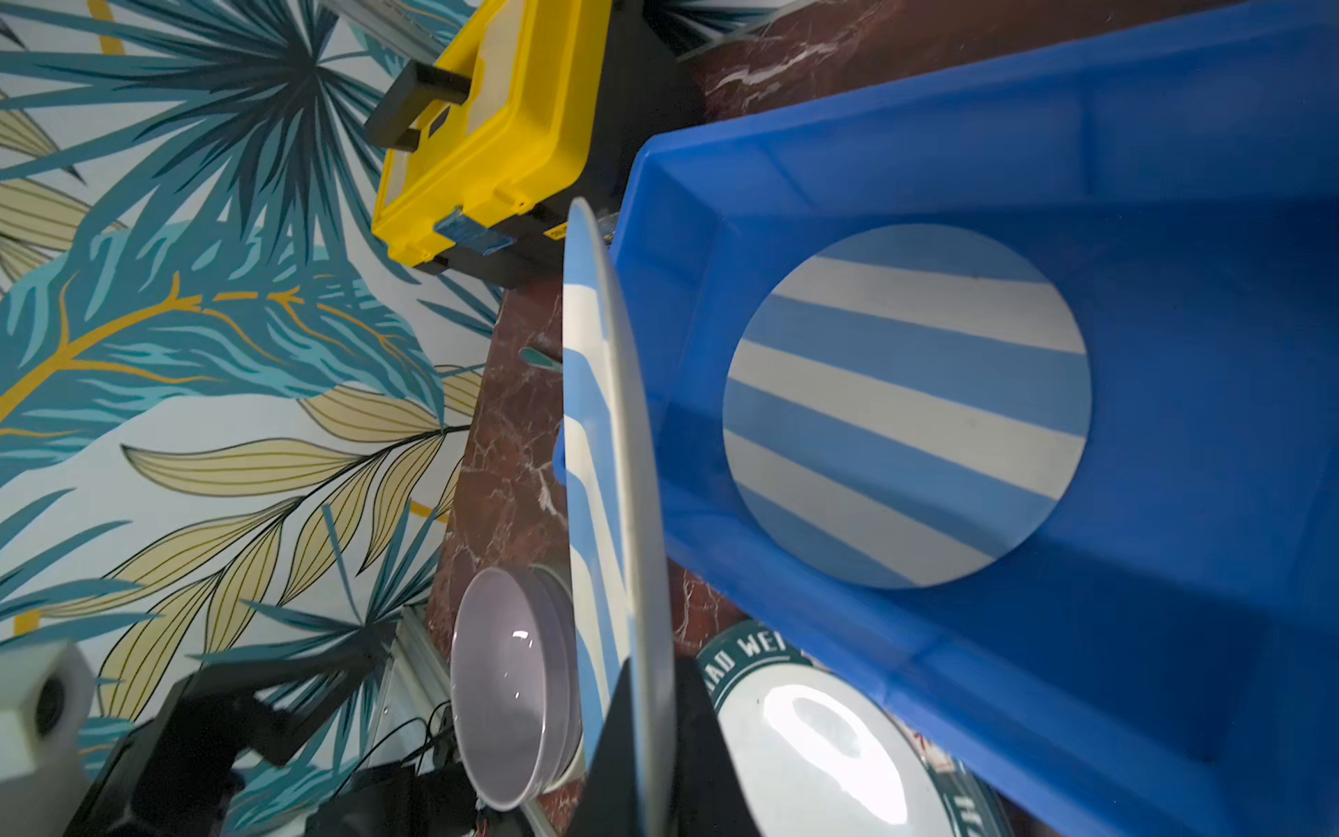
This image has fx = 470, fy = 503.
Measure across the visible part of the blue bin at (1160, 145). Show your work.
Actual span: about 25.1 cm
Opposite edges: (975, 65), (975, 771)
Span in the image = 771 - 65 = 706 px
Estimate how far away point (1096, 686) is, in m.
0.21
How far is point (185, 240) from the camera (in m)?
0.51
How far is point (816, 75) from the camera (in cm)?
37.0
